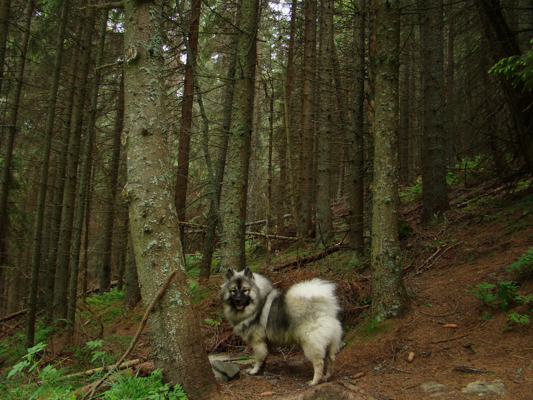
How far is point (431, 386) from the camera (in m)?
3.976
